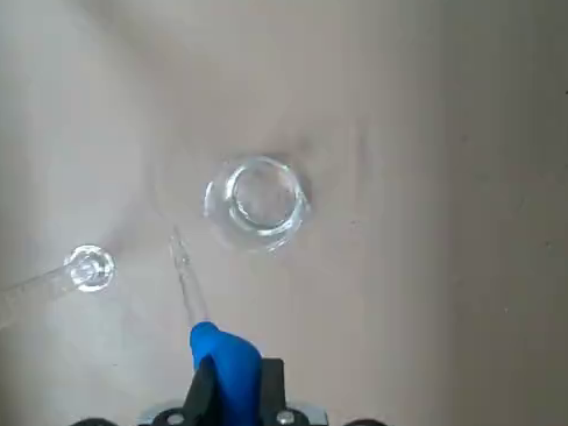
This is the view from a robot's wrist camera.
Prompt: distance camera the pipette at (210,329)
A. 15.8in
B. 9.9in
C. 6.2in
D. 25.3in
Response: C

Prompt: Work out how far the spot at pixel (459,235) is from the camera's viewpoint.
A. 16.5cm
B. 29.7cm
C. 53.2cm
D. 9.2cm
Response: C

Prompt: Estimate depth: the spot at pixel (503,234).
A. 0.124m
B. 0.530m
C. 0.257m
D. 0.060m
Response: B

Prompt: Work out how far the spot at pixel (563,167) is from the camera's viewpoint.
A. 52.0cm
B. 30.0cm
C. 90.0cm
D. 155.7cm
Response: A

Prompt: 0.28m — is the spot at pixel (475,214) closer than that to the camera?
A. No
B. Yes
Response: A

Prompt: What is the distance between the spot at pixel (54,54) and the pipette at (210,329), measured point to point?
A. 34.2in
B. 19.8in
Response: B

